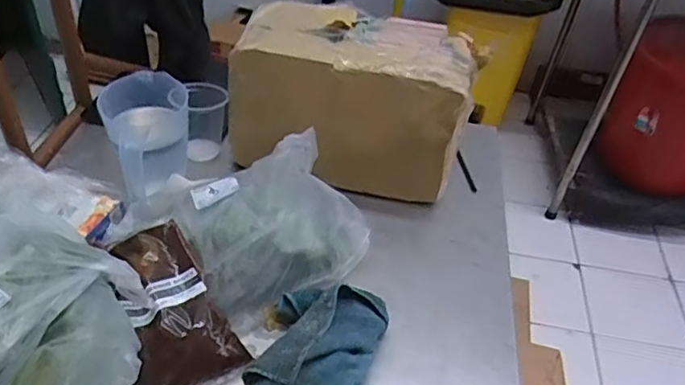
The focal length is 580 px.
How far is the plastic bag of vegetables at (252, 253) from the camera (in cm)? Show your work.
Edge pixels: (104, 240), (370, 232)
Actual size: about 34.8 cm
Apparent size = sqrt((370 - 104)^2 + (240 - 232)^2) = 266 px
Depth = focal length * actual size / apparent size = 580 * 34.8 / 266 = 75.9 cm
